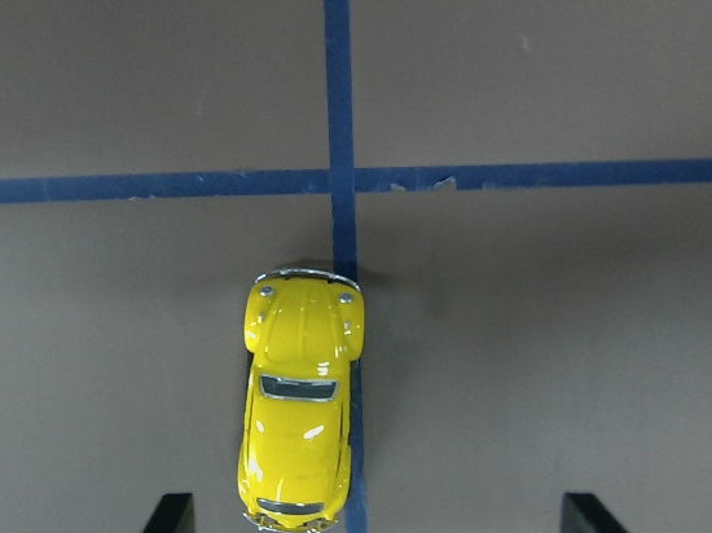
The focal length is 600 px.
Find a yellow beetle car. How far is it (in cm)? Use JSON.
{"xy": [299, 413], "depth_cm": 22.4}
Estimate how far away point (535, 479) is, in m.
0.27
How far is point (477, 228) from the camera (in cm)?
24.6
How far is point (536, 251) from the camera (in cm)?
24.8
